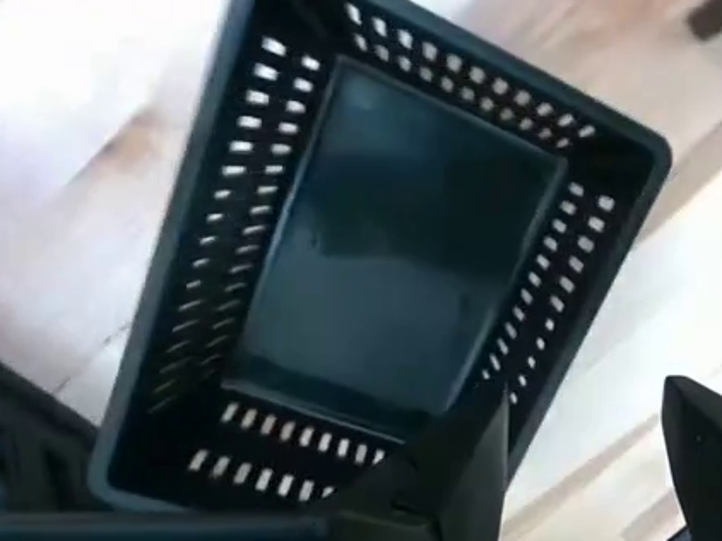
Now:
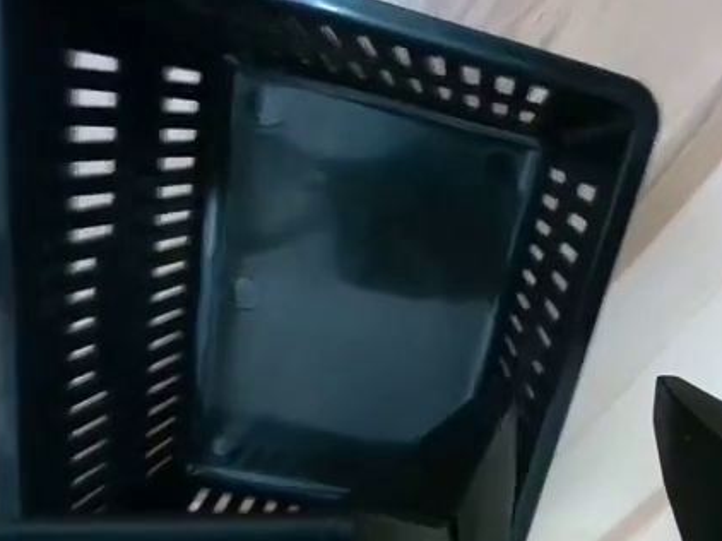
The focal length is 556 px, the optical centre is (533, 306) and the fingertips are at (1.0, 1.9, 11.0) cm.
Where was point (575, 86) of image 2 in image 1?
[619, 131]
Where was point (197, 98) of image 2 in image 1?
[314, 81]
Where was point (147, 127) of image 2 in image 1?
[282, 98]
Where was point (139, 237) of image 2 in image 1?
[253, 179]
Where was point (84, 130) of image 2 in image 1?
[253, 94]
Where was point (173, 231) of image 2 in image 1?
[269, 182]
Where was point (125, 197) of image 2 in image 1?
[256, 148]
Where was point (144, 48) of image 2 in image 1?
[298, 40]
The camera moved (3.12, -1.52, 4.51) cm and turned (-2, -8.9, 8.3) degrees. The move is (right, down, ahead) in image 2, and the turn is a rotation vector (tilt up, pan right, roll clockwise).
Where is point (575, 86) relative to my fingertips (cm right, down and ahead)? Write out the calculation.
Match in image 1: (619, 131)
Lens distortion: small
With the camera's turn undone = (619, 131) rotated by (2, 8.9, -8.3) degrees = (682, 86)
Disparity in x = 682 - 575 = 107 px
Pixels from centre = 682 - 533 = 149 px
Depth = (focal length × move right - pixels from centre × move ahead) / disparity = (556 × 3.12 - 149 × 4.51) / 107 = (1734.72 - 671.99) / 107 = 1062.73 / 107 = 9.9 cm
Right of the camera = (x - centre x) × depth / focal length = (575 - 533) × 9.9 / 556 = 0.7 cm
Down from the camera = (y - centre y) × depth / focal length = (86 - 306) × 9.9 / 556 = -3.9 cm
From the fingertips = (right, down, depth) - fingertips = (0.7, -3.9, 9.9) - (1.0, 1.9, 11.0) = (-0.3, -5.8, -1.1) cm
Is that point where the fingertips would close? no
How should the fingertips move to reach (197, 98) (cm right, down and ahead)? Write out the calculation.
Match in image 1: (314, 81)
Lens distortion: small
With the camera's turn undone = (314, 81) rotated by (2, 8.9, -8.3) degrees = (376, 97)
Disparity in x = 376 - 197 = 179 px
Pixels from centre = 376 - 533 = -157 px
Depth = (focal length × move right - pixels from centre × move ahead) / disparity = (556 × 3.12 - (-157) × 4.51) / 179 = (1734.72 - (-708.07)) / 179 = 2442.79 / 179 = 13.6 cm
Right of the camera = (x - centre x) × depth / focal length = (197 - 533) × 13.6 / 556 = -8.2 cm
Down from the camera = (y - centre y) × depth / focal length = (98 - 306) × 13.6 / 556 = -5.1 cm
From the fingertips = (right, down, depth) - fingertips = (-8.2, -5.1, 13.6) - (1.0, 1.9, 11.0) = (-9.2, -7.0, 2.6) cm
Is that point where the fingertips would close? no
